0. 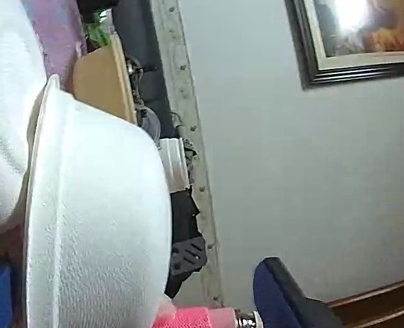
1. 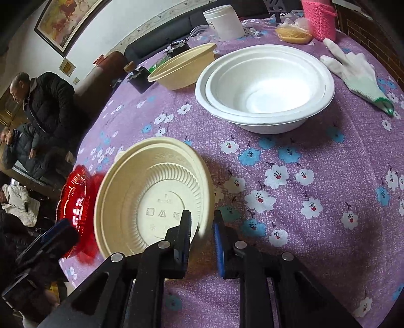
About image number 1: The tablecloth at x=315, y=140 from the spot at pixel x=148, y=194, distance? distance from the tablecloth at x=315, y=140 to the spot at pixel x=148, y=194 is roughly 19.7 centimetres
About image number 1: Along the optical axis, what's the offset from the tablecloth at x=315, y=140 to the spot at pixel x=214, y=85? With the tablecloth at x=315, y=140 set to zero depth, the spot at pixel x=214, y=85 sits at 3.2 centimetres.
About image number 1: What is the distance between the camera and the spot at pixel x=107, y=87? The scene depth at the spot at pixel x=107, y=87 is 118.9 centimetres.
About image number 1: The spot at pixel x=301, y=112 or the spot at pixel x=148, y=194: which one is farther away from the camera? Ranking the spot at pixel x=301, y=112 and the spot at pixel x=148, y=194 by depth, the farther comes out as the spot at pixel x=148, y=194.
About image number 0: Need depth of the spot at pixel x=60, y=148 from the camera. The estimated depth of the spot at pixel x=60, y=148 from the camera is 11.0 centimetres.
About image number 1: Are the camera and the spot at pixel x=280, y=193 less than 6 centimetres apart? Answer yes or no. No
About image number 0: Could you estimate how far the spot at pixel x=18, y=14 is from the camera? The spot at pixel x=18, y=14 is at a depth of 11.2 centimetres.
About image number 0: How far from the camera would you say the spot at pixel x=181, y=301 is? From where the picture was taken, the spot at pixel x=181, y=301 is about 190.7 centimetres away.
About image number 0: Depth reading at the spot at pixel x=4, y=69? The spot at pixel x=4, y=69 appears at a camera distance of 9.6 centimetres.
